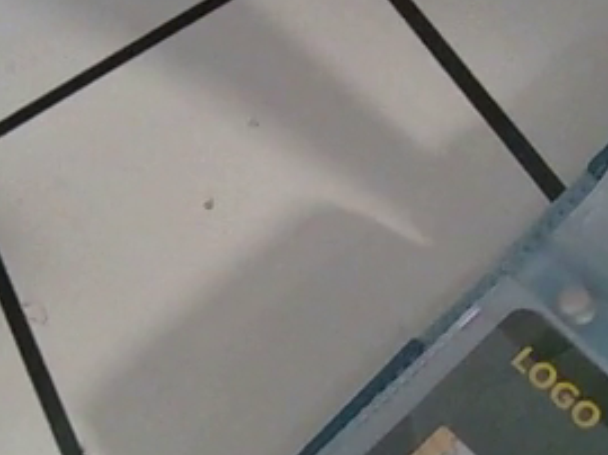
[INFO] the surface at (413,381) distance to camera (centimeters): 14.6
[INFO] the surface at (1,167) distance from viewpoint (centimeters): 18.8
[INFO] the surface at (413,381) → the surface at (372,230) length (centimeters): 3.3
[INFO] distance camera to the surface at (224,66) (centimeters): 18.8
